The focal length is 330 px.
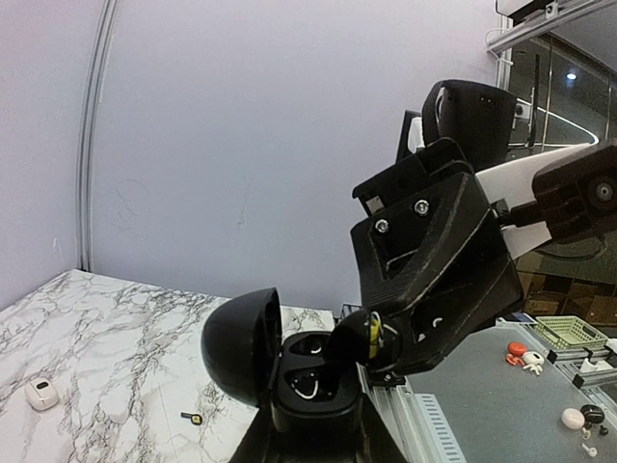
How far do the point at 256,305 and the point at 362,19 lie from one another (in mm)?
776

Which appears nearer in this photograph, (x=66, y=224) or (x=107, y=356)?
(x=107, y=356)

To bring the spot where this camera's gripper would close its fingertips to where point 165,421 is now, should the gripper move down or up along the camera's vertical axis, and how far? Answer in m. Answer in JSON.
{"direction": "down", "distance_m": 0.188}

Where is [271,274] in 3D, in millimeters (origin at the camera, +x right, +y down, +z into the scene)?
(-105, 89, 789)

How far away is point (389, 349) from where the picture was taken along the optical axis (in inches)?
3.58

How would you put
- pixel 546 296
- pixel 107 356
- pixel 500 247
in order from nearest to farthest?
pixel 500 247
pixel 107 356
pixel 546 296

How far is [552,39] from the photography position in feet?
6.751

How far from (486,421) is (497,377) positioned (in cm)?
15.1

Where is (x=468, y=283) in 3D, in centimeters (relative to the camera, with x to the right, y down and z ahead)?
(6.7, 2.0, 13.1)

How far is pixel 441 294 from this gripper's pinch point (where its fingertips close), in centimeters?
7.8

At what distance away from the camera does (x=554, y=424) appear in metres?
0.399

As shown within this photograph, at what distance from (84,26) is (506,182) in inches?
36.09

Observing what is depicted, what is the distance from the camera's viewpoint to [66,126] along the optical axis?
0.601 m

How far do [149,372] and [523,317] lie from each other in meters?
1.006

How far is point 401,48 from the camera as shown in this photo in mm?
656

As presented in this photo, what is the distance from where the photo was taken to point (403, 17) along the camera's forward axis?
635 mm

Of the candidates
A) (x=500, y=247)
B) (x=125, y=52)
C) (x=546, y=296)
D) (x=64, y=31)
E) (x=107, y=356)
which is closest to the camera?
(x=500, y=247)

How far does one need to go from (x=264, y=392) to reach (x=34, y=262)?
80.5 centimetres

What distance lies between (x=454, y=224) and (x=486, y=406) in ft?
1.706

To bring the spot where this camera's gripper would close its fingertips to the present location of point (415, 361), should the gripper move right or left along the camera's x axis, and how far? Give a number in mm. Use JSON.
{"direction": "right", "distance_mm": 31}

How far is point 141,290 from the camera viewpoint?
68.6cm

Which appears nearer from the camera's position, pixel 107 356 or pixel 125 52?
pixel 107 356

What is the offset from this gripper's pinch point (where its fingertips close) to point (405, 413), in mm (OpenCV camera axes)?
(140, 219, 350)

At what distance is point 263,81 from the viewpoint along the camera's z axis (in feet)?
2.219

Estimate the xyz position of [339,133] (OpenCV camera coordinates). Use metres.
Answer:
(0.057, -0.235, 0.709)

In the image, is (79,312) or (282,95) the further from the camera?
(282,95)

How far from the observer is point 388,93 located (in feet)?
2.247
